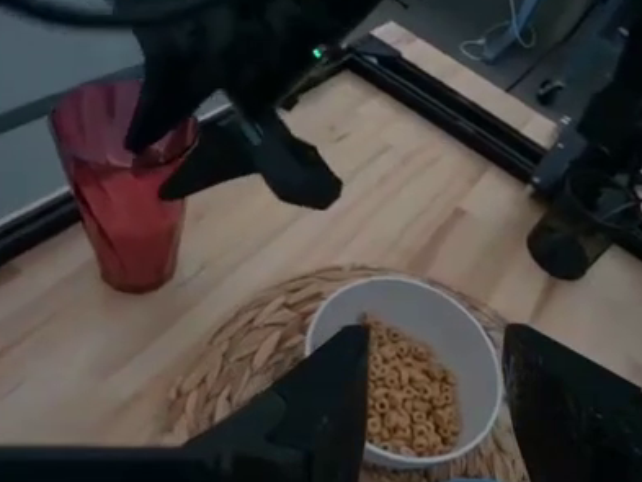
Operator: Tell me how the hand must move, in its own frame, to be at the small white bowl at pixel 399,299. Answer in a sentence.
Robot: The TCP reaches the small white bowl at pixel 399,299 after a tool-frame translation of 0.4 inches left, 4.9 inches down and 12.1 inches forward.
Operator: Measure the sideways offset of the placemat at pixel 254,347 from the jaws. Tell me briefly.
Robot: 5.1 inches left, more or less.
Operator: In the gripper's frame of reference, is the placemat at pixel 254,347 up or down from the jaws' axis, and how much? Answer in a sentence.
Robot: The up/down offset of the placemat at pixel 254,347 from the tool axis, in the gripper's own frame, is 6.3 inches down.
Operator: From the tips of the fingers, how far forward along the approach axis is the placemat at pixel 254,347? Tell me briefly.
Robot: Still 11.3 inches.
